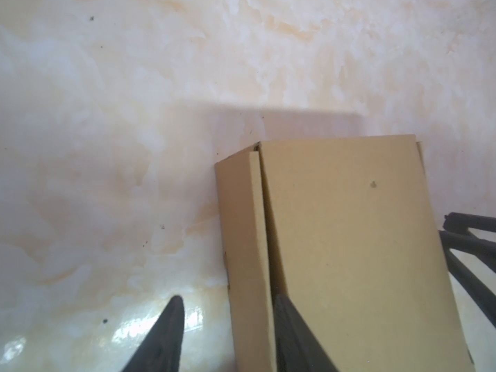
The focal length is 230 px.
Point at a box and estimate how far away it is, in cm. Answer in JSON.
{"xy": [330, 234], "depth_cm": 13.0}
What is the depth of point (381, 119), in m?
0.244
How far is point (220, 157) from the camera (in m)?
0.162
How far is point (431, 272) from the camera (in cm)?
16.1
